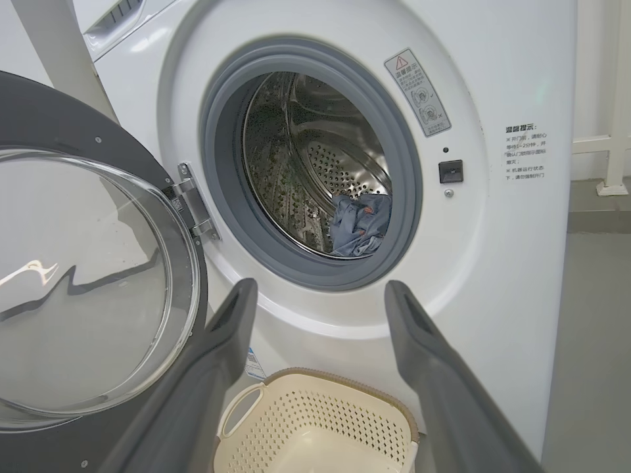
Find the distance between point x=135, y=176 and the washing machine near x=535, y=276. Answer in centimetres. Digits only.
48.9
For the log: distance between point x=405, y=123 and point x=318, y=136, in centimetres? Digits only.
40.6
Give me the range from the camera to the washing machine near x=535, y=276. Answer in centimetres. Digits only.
30.0
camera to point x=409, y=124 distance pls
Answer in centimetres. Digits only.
30.6
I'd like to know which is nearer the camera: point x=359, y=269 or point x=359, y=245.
point x=359, y=269
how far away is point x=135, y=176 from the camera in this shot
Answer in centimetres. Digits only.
43.8
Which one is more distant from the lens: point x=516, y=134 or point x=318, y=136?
point x=318, y=136
